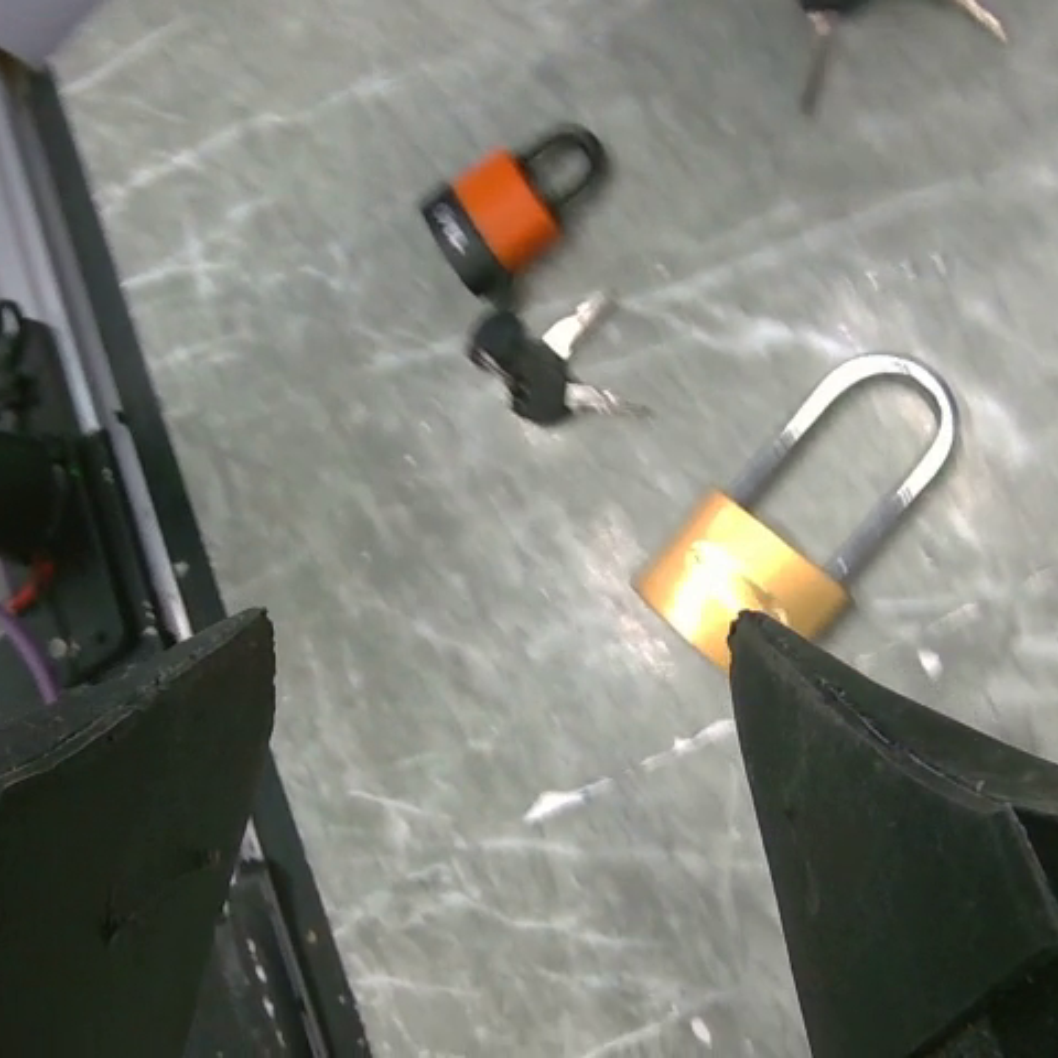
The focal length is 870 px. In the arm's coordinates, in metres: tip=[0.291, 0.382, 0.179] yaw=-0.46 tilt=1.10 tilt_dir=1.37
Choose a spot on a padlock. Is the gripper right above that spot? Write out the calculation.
Padlock: at (724, 567)
Going straight down, the gripper lands at: (734, 650)
Gap right in the picture: about 0.001 m
Gap up in the picture: about 0.026 m
Picture right, in the arm's axes = (cos(yaw), sin(yaw)) = (cos(-0.46), sin(-0.46)) = (0.896, -0.444)
Picture up, in the arm's axes = (-sin(yaw), cos(yaw)) = (0.444, 0.896)
Move = gap right * picture right + gap up * picture up = 0.001 * (0.896, -0.444) + 0.026 * (0.444, 0.896) = (0.012, 0.023) m
Goal = tip + move = (0.291, 0.382) + (0.012, 0.023) = (0.303, 0.405) m
Distance to move = sqrt(0.012^2 + 0.023^2) = 0.026 m
Lined up (within 0.02 m)? 0.026 >= 0.02, so no
